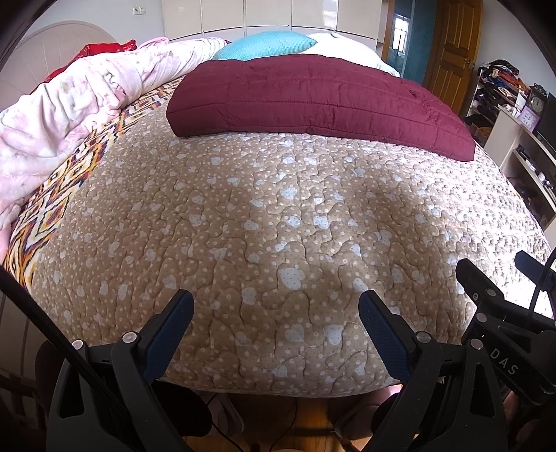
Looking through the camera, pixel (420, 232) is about 18.3 cm away.
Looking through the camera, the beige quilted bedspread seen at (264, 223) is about 19.1 cm away.
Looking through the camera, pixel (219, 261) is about 16.4 cm away.
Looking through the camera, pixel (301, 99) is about 23.9 cm away.
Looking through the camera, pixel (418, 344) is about 5.9 cm away.
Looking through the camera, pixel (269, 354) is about 13.1 cm away.
